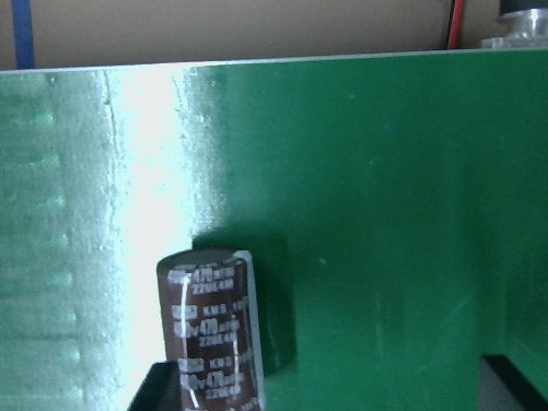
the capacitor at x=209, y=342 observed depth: 6.2 in
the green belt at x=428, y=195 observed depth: 6.2 in
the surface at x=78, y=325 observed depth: 7.5 in
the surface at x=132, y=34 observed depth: 9.3 in
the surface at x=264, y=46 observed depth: 8.9 in
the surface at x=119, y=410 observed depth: 7.6 in
